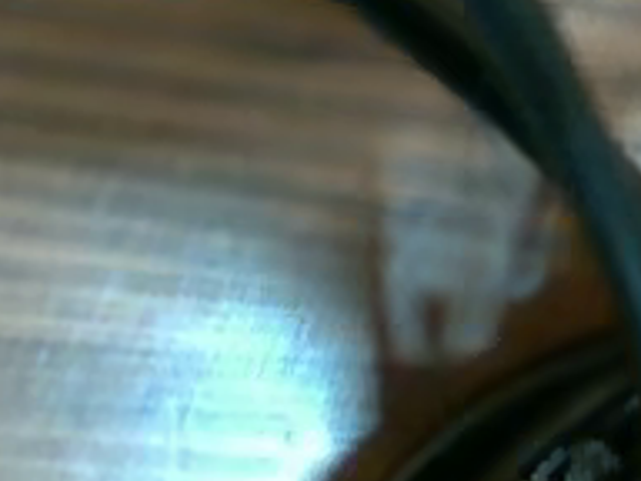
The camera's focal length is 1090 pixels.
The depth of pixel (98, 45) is 84 millimeters.
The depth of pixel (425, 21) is 80 millimeters.
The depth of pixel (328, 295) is 96 millimeters.
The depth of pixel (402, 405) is 103 millimeters.
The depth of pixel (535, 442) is 98 millimeters.
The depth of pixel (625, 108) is 84 millimeters.
